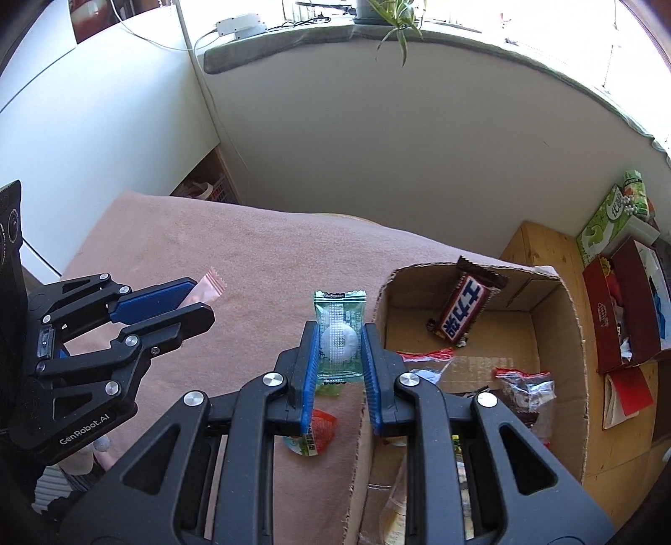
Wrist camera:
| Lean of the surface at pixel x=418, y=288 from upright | 6° |
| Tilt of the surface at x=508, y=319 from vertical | 87° |
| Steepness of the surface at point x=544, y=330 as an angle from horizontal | 84° |
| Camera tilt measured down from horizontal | 58° |
